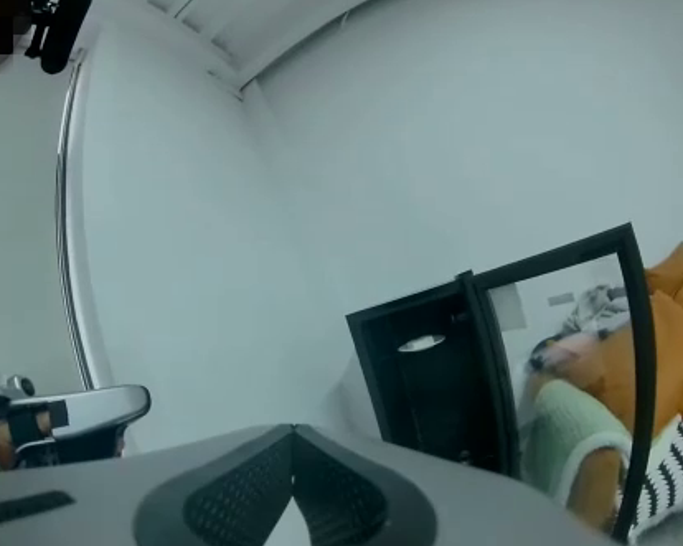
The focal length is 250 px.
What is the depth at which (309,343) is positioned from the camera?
45.20 inches

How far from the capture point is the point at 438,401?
36.66 inches

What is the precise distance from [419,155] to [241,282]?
1001mm

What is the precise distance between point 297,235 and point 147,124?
920mm

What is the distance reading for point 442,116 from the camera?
3.651 feet

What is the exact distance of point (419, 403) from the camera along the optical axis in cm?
95.7

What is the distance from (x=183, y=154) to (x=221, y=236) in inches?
16.00

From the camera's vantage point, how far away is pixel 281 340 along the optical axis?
981mm

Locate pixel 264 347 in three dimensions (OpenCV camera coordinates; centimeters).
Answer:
(-28.8, 28.0, 88.1)

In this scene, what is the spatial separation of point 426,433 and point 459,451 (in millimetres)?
167

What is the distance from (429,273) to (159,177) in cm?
117.4

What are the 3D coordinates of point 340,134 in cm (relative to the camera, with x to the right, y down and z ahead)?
(1.1, -76.8, 132.2)

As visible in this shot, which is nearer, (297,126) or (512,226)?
(512,226)

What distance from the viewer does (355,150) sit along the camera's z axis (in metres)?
1.289

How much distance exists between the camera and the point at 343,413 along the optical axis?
117.7 cm

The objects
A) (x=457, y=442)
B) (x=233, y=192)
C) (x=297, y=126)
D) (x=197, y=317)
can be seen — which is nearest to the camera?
(x=197, y=317)

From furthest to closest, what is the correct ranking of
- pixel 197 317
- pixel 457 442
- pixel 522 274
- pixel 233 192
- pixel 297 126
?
pixel 297 126 > pixel 233 192 > pixel 457 442 > pixel 197 317 > pixel 522 274

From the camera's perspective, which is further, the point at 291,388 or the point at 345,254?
the point at 345,254

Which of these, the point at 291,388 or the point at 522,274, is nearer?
the point at 522,274

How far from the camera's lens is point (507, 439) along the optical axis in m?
0.514

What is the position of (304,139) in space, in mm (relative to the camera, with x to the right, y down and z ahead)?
(-201, -802, 1412)

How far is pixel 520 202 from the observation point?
3.253 feet

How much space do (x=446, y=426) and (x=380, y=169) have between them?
1.221 m
